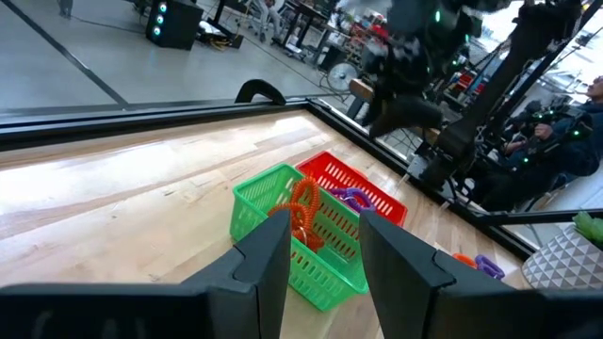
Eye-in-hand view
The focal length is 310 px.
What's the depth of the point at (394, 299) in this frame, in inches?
3.1 in
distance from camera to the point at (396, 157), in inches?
31.2 in
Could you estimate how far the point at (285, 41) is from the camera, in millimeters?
3960 mm
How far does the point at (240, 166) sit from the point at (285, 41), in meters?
3.915 m
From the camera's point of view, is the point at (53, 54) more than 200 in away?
nope
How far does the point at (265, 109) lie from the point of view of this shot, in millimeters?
647 mm
